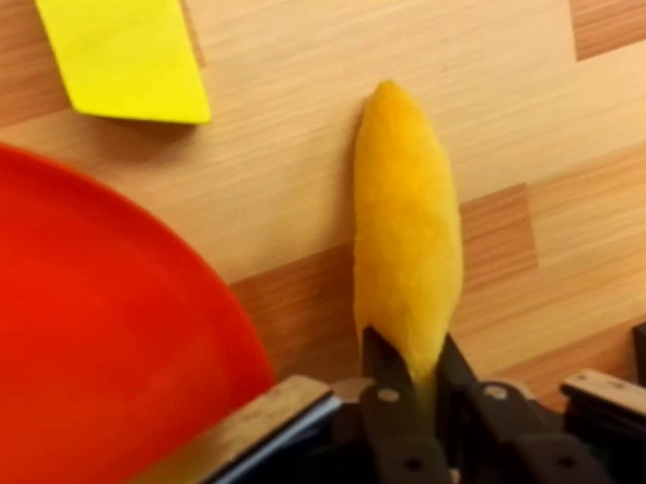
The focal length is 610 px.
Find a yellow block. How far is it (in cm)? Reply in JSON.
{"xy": [118, 38], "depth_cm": 12.3}
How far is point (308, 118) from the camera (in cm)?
17.2
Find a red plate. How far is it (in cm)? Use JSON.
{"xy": [18, 344], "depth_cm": 17.1}
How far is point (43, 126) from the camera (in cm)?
15.9
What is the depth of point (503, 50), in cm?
17.7
